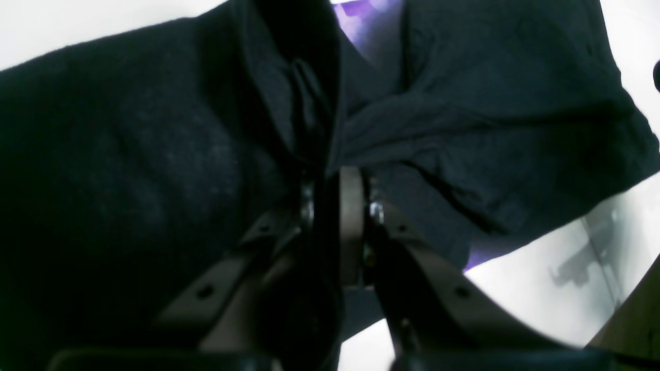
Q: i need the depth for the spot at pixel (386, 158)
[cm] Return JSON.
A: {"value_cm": 15.8}
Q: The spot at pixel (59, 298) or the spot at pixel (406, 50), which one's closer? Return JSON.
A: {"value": "spot at pixel (59, 298)"}
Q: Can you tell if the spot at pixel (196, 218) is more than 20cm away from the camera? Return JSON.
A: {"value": false}
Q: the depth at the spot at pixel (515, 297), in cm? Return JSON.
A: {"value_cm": 20.0}
